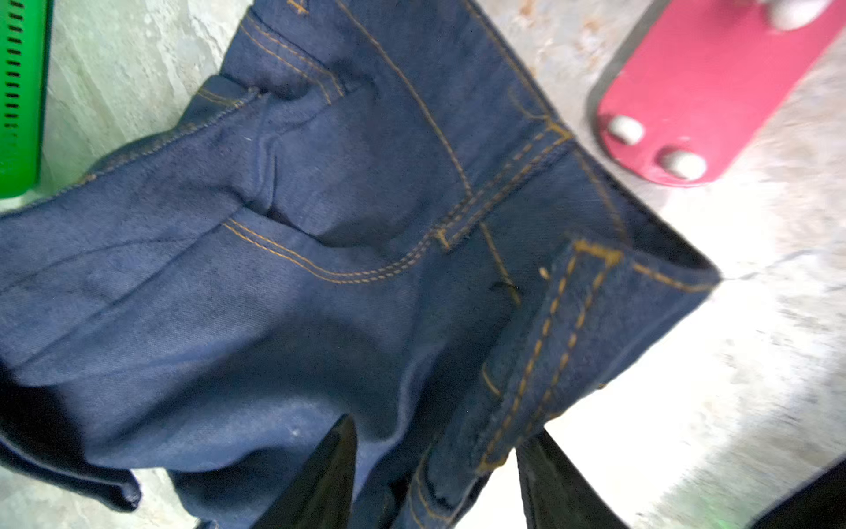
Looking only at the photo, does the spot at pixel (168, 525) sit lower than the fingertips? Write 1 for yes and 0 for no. 1
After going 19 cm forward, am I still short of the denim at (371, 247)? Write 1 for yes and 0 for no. 0
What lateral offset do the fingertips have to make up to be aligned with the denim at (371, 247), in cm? 3.1 cm left
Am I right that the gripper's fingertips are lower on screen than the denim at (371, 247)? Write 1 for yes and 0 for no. 1
